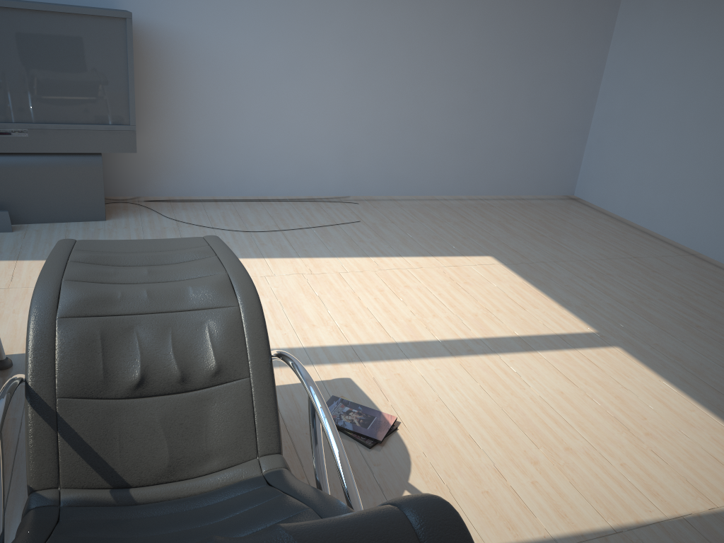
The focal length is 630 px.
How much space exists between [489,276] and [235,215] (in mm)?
2074

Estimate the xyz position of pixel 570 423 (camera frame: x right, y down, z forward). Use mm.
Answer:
(947, 691, 2842)

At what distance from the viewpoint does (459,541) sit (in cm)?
90

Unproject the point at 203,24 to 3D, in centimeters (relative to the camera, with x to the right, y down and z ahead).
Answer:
(-120, -187, 476)

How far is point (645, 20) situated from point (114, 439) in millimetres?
5795

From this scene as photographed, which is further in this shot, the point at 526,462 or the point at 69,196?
the point at 69,196

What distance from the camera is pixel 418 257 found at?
4589 mm

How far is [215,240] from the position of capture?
255cm

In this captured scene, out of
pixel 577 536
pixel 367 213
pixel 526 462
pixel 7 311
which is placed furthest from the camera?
pixel 367 213

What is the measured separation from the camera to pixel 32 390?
1.76 m

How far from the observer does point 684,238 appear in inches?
213

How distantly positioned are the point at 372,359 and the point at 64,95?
111 inches

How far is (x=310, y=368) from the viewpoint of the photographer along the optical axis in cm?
305

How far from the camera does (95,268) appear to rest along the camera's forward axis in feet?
7.16

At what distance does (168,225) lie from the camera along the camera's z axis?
183 inches

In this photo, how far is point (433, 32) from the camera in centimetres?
542

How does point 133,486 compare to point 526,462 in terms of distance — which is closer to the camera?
point 133,486

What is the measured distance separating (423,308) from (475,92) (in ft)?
9.25

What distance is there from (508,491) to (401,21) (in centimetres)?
414

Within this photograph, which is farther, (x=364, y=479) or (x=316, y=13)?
(x=316, y=13)

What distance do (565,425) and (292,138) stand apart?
11.4ft

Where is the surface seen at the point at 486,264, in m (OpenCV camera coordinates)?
(0.92, -0.05, 4.62)

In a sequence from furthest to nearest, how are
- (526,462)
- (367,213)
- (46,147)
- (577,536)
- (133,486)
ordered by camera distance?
(367,213) → (46,147) → (526,462) → (577,536) → (133,486)
